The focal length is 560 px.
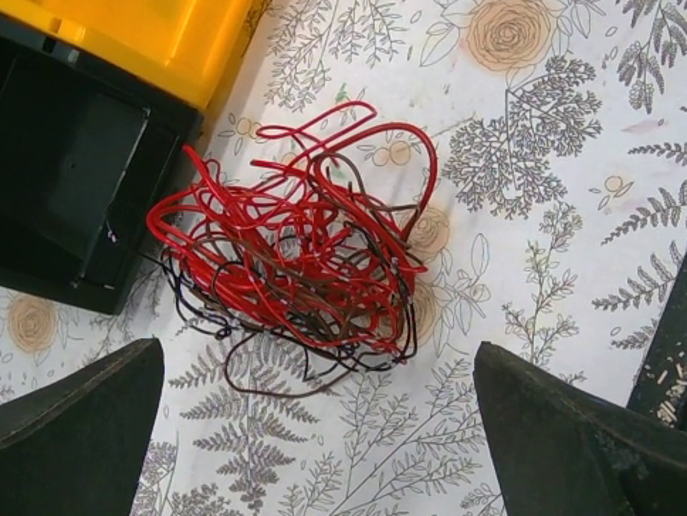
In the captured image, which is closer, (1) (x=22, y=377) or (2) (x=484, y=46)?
(2) (x=484, y=46)

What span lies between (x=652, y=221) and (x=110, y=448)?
24.4 cm

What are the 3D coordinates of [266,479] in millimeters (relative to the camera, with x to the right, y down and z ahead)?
(-42, 121, 296)

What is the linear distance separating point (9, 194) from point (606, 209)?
13.98 inches

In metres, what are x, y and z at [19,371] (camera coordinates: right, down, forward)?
(-0.210, 0.073, 0.347)

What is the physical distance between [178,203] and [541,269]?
0.660 feet

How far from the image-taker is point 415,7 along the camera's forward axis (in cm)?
29.6

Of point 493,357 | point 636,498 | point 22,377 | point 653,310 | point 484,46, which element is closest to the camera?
point 636,498

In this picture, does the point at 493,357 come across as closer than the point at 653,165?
Yes

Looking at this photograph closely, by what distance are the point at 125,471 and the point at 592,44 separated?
0.27m

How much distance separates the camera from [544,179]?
0.27 metres

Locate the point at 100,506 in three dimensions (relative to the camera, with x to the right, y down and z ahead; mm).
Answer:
(-48, 49, 104)

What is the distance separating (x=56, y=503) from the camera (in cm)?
8.7

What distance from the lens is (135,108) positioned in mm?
334

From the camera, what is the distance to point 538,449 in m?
0.11

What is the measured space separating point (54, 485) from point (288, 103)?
25.5 cm

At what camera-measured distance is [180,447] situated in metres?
0.31

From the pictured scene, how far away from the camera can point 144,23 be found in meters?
0.34

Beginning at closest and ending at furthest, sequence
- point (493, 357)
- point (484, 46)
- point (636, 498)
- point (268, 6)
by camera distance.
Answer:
point (636, 498) → point (493, 357) → point (484, 46) → point (268, 6)

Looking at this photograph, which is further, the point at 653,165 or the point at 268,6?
the point at 268,6

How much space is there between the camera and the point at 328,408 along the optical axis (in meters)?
0.29

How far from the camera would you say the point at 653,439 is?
0.08 meters
